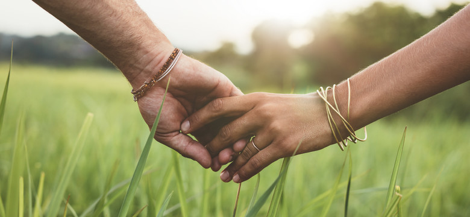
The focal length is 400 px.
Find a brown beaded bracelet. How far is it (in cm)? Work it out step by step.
Pixel: (158, 75)
Opposite edges: (134, 99), (182, 50)
Size in the image = sqrt((182 - 134)^2 + (99 - 50)^2) = 69 px
Actual size: about 7.0 cm
Depth = focal length * actual size / size in the image = 400 * 7.0 / 69 = 40.6 cm
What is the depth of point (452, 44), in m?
0.347
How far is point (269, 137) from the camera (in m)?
0.398
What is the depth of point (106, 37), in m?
0.375
